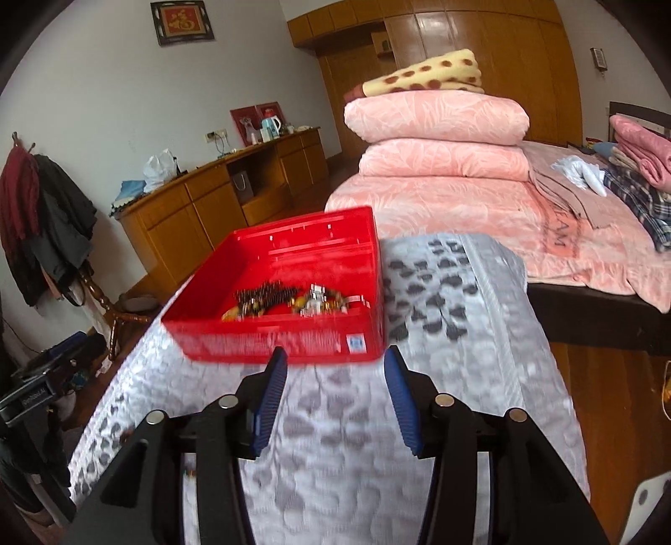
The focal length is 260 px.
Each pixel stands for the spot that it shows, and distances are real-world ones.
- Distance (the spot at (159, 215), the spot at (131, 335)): 0.77 m
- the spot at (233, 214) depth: 1.77 m
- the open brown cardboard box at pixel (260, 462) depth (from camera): No open brown cardboard box visible
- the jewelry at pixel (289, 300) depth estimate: 0.33 m
